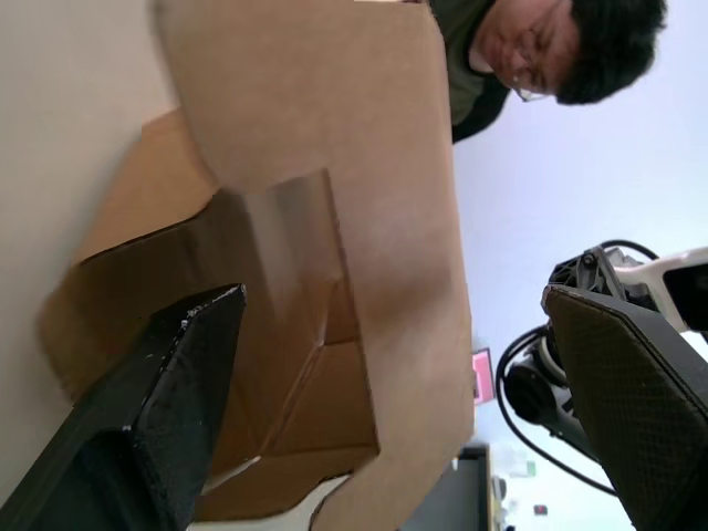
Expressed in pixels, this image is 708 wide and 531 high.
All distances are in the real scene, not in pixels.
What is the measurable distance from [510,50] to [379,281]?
851 millimetres

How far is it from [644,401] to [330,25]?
0.076 meters

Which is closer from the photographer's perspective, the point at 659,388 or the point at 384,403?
the point at 659,388

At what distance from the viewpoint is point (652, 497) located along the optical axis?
0.065 meters

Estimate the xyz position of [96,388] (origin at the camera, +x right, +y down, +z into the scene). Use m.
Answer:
(-0.037, 0.018, 0.062)

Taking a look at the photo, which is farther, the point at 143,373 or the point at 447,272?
the point at 447,272

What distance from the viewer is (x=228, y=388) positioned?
8.6 centimetres

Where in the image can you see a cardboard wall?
[332, 220]

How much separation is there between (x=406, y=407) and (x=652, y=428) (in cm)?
4.8

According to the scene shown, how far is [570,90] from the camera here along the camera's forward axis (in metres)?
0.763

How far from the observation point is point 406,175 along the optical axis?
0.279 feet

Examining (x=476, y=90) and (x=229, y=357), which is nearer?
(x=229, y=357)

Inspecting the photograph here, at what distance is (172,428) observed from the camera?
0.065 metres

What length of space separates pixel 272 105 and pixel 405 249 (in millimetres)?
37

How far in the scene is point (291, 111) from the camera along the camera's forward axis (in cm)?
7.1

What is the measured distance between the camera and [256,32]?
0.214ft

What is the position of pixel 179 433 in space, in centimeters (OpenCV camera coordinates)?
(-2.7, 2.6, 6.7)

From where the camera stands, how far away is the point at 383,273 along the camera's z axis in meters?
0.086
